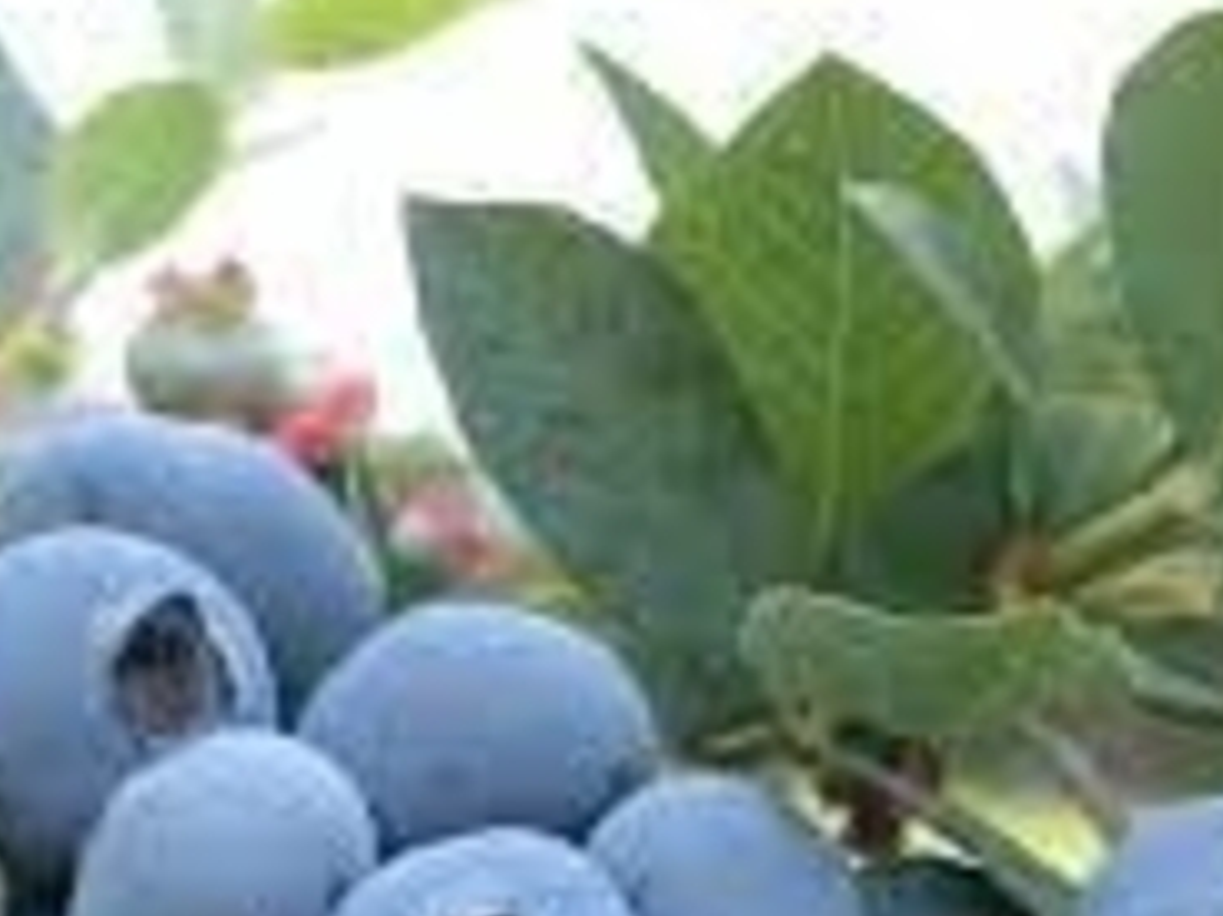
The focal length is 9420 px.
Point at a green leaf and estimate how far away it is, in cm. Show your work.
Pixel: (613, 438)
Edge pixels: (474, 206), (758, 709)
Size in pixels = sqrt((758 - 474)^2 + (709 - 206)^2) = 578 px
Physical size: about 2.5 cm
Depth = focal length * physical size / size in pixels = 9420 * 2.5 / 578 = 40.7 cm
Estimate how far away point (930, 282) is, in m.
0.395
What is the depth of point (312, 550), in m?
0.406
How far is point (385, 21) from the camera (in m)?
0.558
